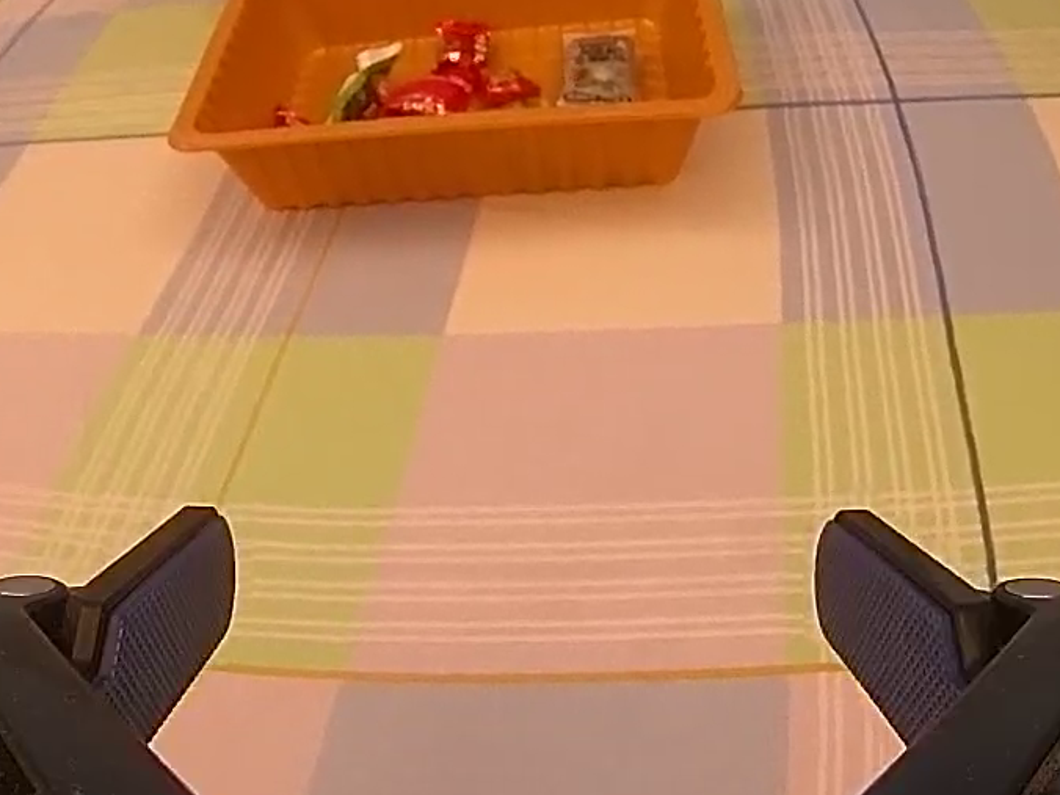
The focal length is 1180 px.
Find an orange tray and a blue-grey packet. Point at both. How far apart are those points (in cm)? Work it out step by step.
Orange tray: at (468, 160), depth ~ 56.5 cm
Blue-grey packet: at (601, 69), depth ~ 62.6 cm
Difference in the image plane ~ 8.7 cm
Depth difference = 62.6 - 56.5 = 6.1 cm
Total distance = sqrt(difference in the image plane**2 + depth difference**2) = sqrt(8.7**2 + 6.1**2) = 10.6 cm
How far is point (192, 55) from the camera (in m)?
0.75
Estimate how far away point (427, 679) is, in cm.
37.4
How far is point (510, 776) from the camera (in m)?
0.34
